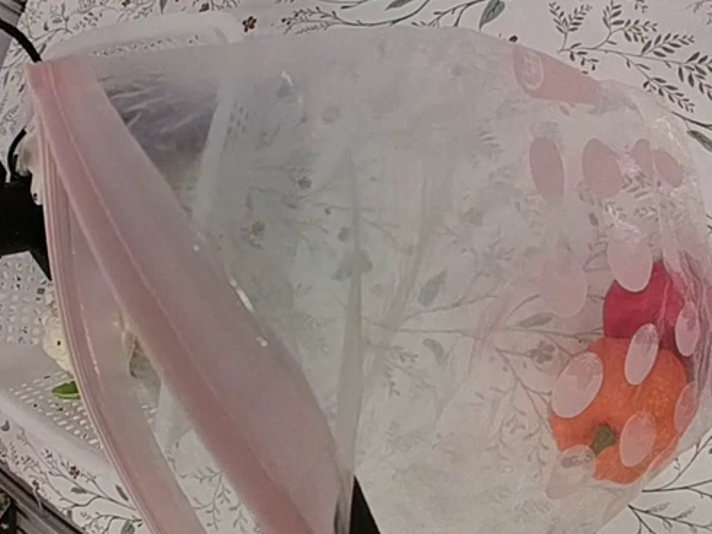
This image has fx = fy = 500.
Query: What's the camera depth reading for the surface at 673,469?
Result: Roughly 27.4 cm.
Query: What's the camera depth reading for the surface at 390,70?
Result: Roughly 36.4 cm.
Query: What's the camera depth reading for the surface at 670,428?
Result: Roughly 26.0 cm.
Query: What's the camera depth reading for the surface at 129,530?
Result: Roughly 41.9 cm.
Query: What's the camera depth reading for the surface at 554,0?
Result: Roughly 33.1 cm.
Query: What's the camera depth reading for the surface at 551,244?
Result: Roughly 30.7 cm.
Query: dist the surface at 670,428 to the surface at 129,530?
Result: Roughly 48.3 cm.
